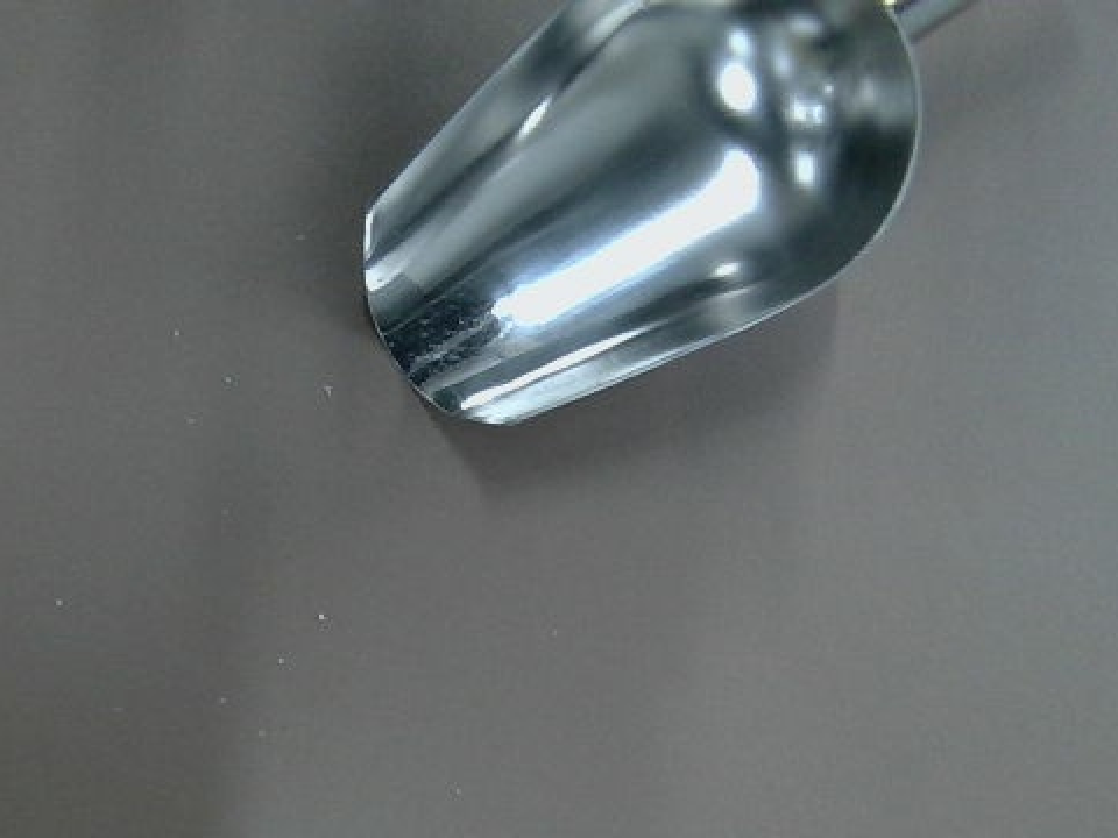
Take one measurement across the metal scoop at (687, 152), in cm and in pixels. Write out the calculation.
Physical size ≈ 14.8 cm
Endpoints: (367, 286), (911, 59)
Size in pixels = sqrt((911 - 367)^2 + (286 - 59)^2) = 589 px
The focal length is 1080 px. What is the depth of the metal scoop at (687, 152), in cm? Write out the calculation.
Depth = focal length * physical size / size in pixels = 1080 * 14.8 / 589 = 27.1 cm
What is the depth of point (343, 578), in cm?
29.9
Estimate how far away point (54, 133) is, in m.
0.294
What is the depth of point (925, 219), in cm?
31.6
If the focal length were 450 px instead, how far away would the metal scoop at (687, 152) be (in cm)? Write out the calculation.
Depth = focal length * physical size / size in pixels = 450 * 14.8 / 589 = 11.3 cm
